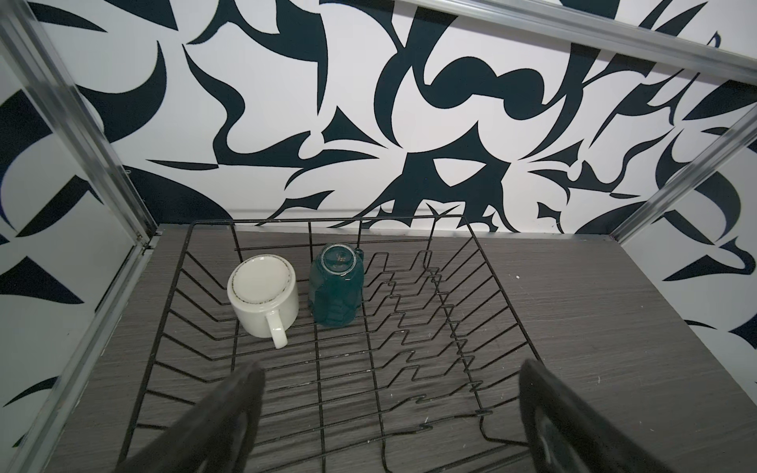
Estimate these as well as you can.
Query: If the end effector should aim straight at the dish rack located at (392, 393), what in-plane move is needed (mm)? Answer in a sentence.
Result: Pointing the fingers straight at the dish rack calls for a shift of 10 mm right and 289 mm down.
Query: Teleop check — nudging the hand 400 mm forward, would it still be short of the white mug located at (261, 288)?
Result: no
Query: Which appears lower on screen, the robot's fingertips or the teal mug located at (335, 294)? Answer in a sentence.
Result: In the photo, the robot's fingertips appear lower than the teal mug located at (335, 294).
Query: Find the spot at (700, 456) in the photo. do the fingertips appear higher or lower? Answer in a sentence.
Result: The fingertips are higher in the photo.
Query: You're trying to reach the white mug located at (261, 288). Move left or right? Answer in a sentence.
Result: Compared with the jaws, the white mug located at (261, 288) is off to the left.
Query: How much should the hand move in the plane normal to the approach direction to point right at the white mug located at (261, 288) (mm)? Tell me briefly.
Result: Move the gripper 159 mm left and 129 mm down.
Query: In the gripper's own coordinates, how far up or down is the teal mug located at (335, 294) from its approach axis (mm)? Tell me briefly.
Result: Move 142 mm down.
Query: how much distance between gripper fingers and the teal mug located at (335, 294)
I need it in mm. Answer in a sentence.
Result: The separation between the fingertips and the teal mug located at (335, 294) measures 262 mm.
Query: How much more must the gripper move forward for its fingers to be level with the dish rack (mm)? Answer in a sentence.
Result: The axial distance from the jaws to the dish rack is 180 mm.
